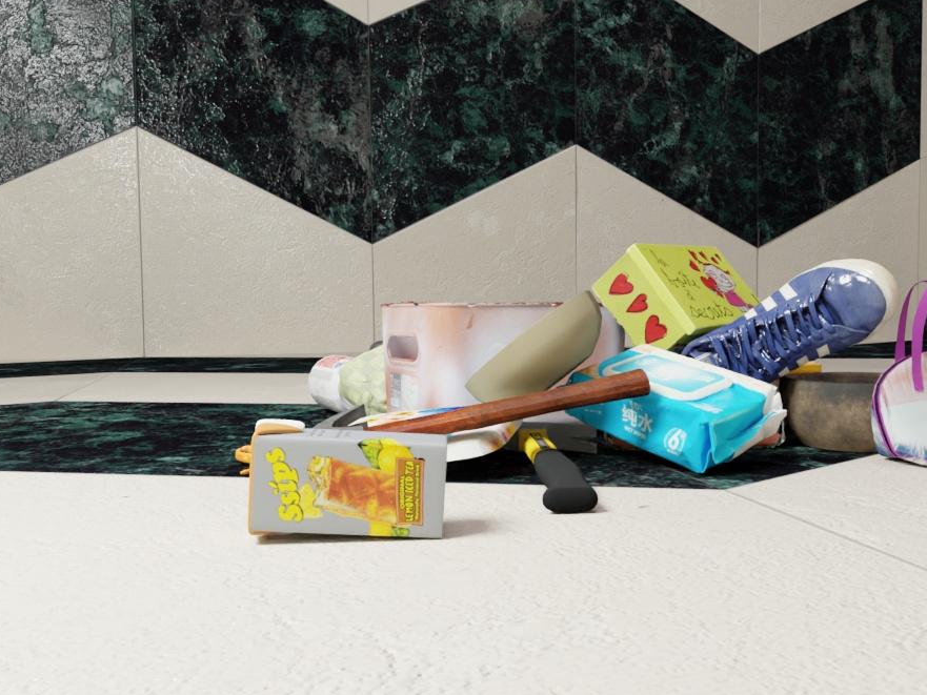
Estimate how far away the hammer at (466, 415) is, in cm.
83.1
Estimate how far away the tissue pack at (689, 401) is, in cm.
92.7
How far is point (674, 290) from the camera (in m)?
1.07
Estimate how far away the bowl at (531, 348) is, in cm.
92.6
